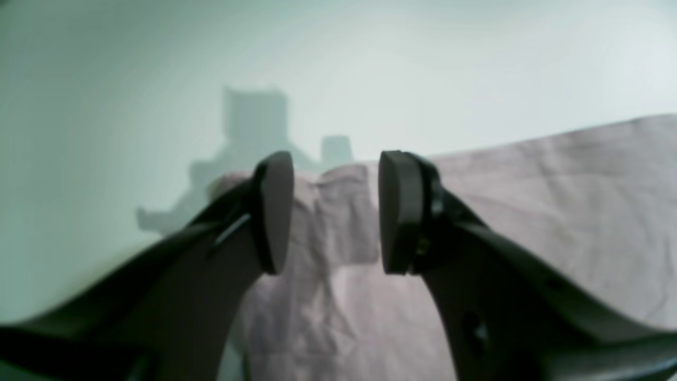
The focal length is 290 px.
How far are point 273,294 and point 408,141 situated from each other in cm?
12.6

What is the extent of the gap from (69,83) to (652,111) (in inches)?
14.82

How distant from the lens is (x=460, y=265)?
0.076m

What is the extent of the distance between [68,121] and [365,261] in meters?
0.217

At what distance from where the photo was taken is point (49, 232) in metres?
0.184

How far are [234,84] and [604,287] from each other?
0.854ft

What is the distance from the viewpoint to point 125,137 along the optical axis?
18.6 cm

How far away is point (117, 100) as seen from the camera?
0.189 m

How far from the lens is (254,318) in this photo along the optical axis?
17.5 centimetres

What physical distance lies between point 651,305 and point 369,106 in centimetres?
20.8

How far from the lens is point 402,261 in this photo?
0.306ft

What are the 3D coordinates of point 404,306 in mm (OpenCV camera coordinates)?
(37, 68, 173)

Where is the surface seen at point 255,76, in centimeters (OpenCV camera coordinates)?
(-5.7, -7.5, 18.6)

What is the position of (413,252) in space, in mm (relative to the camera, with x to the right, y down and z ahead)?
(22, 18, 90)

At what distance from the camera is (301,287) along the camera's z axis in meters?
0.175

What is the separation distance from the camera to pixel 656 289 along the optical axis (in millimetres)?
167

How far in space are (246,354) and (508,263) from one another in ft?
0.556

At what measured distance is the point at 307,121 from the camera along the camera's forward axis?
183mm
